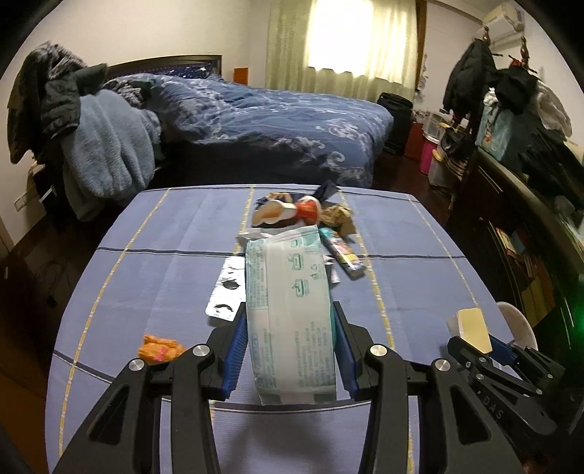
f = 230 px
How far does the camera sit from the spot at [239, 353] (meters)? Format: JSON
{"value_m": 0.086}
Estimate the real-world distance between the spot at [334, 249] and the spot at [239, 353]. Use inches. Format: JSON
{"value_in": 7.8}
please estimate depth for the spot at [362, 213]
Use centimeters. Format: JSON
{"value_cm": 34.6}
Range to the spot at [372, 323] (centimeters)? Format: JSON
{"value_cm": 20.1}
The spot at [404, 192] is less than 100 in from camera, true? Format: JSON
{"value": true}
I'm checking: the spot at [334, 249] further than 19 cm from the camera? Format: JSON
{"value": true}
